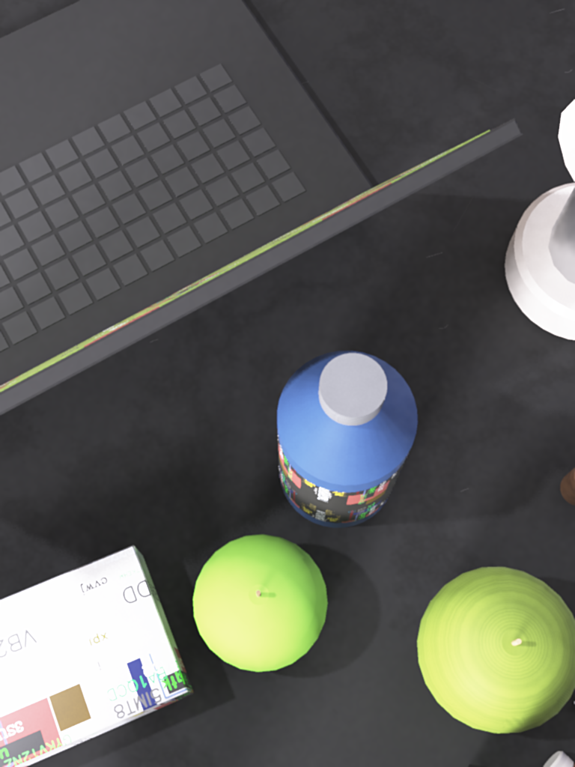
Depth order question: does the bottle seen at 344,437 come after the spot at pixel 552,310 going away from the camera? -> no
Depth order question: does the spot at pixel 77,157 come after the spot at pixel 92,604 going away from the camera? -> yes
How far does the spot at pixel 19,108 lie from the point of view of this shot? Give it in cm. Tell me briefly. -> Roughly 66.3 cm from the viewpoint.
Depth of the spot at pixel 210,96 from the viewer? Give it in cm. Tell me briefly. -> Somewhere near 66.6 cm.
Work out how far the spot at pixel 496,305 is from the camera's viewpoint. Give it in cm. Tell me briefly. -> About 63.1 cm from the camera.
How far is the spot at pixel 411,231 from me, looking through this camera? Give it in cm. Tell me briefly. -> Roughly 64.8 cm from the viewpoint.
